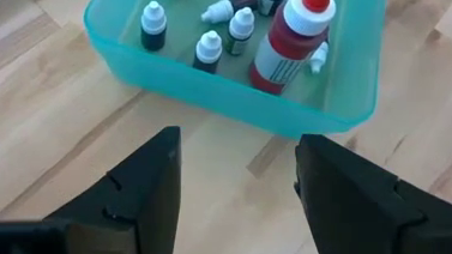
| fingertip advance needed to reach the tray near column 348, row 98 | 6 inches |
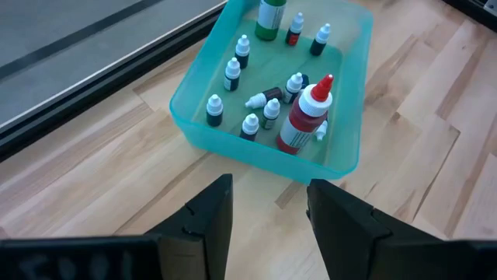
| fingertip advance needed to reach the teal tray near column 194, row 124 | 5 inches |
